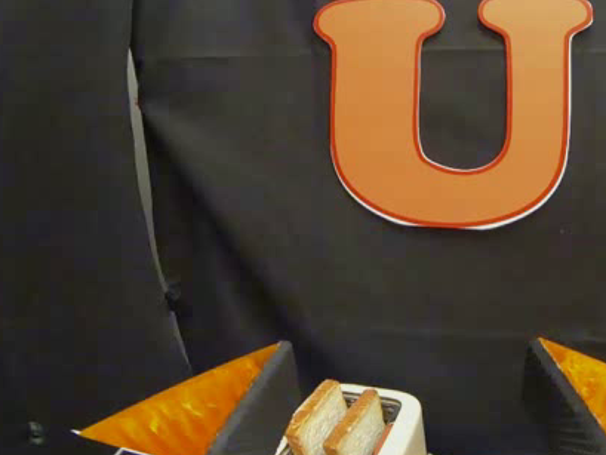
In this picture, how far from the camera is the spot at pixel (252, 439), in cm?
12 centimeters
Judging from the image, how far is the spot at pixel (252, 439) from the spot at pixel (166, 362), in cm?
61 centimeters
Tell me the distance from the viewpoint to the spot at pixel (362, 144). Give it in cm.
53 centimeters
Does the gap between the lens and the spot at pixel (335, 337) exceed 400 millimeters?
Yes
